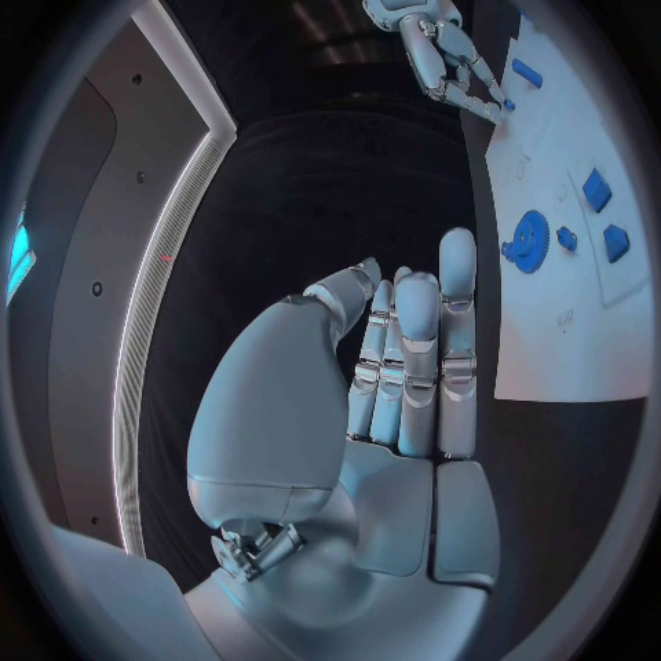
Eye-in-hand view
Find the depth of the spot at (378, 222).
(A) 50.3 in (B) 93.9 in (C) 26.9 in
C
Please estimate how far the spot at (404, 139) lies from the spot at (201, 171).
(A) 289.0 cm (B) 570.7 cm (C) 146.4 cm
C
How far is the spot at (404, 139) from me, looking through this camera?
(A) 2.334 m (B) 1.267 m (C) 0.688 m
C
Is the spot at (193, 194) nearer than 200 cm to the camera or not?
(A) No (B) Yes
B
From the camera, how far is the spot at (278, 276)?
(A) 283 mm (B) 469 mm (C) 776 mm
C
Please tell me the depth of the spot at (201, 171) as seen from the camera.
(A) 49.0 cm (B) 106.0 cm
B
